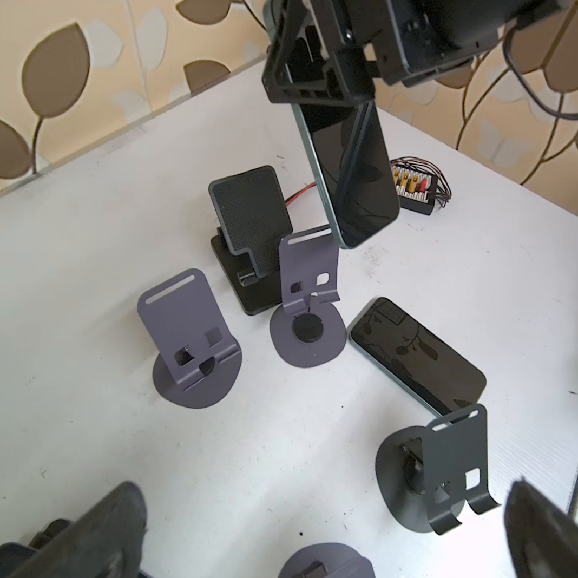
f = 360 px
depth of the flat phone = 39.7 cm
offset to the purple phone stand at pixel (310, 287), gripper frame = 1.6 cm left, 6.7 cm down and 25.9 cm forward
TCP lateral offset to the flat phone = 10.1 cm right
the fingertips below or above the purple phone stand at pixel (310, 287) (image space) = below
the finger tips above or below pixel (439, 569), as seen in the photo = above
